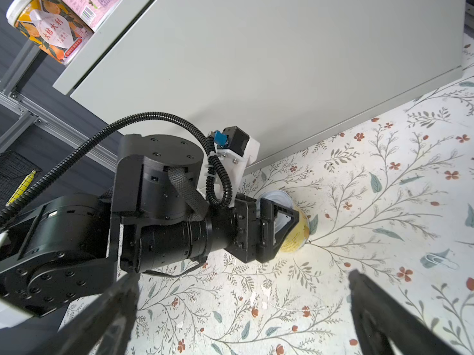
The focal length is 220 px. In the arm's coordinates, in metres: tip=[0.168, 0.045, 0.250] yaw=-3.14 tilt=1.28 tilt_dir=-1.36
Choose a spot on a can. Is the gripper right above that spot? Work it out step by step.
Can: at (46, 21)
Spot straight below the gripper: (363, 339)
Offset right in the picture ~ -0.207 m
Offset up in the picture ~ 0.294 m
Picture right, in the arm's axes = (cos(yaw), sin(yaw)) = (cos(-3.14), sin(-3.14)) = (-1.000, -0.002)
Picture up, in the arm's axes = (-sin(yaw), cos(yaw)) = (0.002, -1.000)
Move = offset right * picture right + offset up * picture up = -0.207 * (-1.000, -0.002) + 0.294 * (0.002, -1.000) = (0.208, -0.294) m
Target = tip + move = (0.168, 0.045) + (0.208, -0.294) = (0.376, -0.249) m
Length of the move = sqrt(0.208**2 + (-0.294)**2) = 0.360 m
Lined up (within 0.02 m)? 0.360 >= 0.02, so no
